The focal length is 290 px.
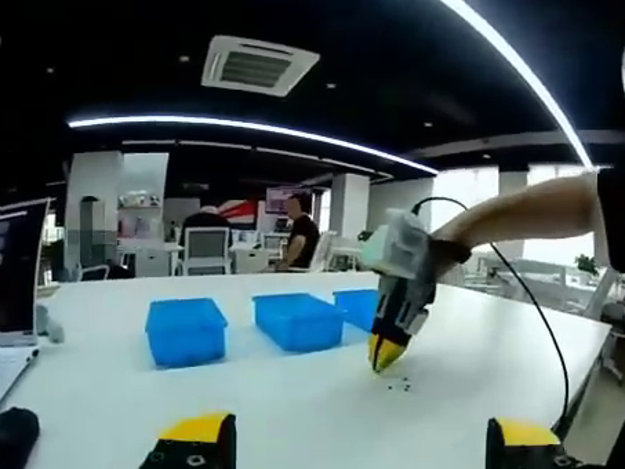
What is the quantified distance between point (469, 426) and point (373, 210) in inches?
214.54

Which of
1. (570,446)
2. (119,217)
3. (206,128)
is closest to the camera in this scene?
(570,446)

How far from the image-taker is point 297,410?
0.256 m

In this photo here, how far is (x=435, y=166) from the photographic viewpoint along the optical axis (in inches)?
193.33

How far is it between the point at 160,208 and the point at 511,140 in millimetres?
4949

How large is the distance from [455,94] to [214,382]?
10.982ft

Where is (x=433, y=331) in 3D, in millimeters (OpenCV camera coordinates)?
(243, 192, 525)

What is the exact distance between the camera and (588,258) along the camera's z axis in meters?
2.089

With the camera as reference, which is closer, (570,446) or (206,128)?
(570,446)

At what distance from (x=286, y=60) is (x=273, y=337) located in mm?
2441

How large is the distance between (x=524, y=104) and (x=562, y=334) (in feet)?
10.273

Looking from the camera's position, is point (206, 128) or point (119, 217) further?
point (206, 128)

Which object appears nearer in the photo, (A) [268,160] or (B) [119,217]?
(B) [119,217]

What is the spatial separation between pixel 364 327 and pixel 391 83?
9.547 feet

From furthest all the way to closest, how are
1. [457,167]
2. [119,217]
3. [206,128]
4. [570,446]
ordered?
[457,167]
[206,128]
[119,217]
[570,446]

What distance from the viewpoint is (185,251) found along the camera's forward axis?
2577 millimetres

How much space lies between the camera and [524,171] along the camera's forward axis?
3971 millimetres

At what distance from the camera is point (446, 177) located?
4.907 meters

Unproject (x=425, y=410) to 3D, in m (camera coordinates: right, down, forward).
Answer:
(0.116, 0.183, 0.248)

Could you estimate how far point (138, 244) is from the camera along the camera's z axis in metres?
3.359

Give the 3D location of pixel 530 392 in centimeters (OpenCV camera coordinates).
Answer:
(27.6, 19.2, 25.3)

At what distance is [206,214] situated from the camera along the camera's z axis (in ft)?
8.903

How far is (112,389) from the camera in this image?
9.72 inches
